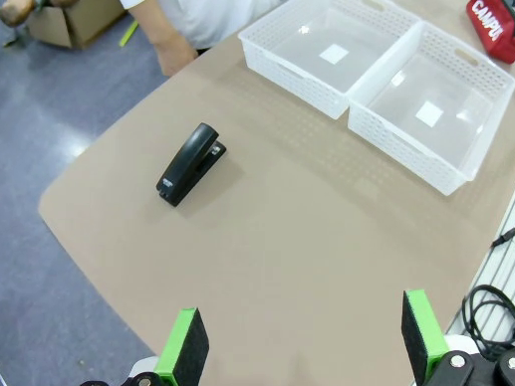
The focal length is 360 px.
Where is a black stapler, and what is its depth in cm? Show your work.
Position in the image: (201, 150)
Edge pixels: (160, 196), (217, 133)
Size in the image = sqrt((217 - 160)**2 + (196 - 133)**2) = 85 px
Physical size ~ 11.7 cm
Depth = focal length * physical size / size in the image = 360 * 11.7 / 85 = 49.6 cm
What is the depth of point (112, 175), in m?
0.53
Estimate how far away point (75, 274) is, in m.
1.39
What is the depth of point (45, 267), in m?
1.40
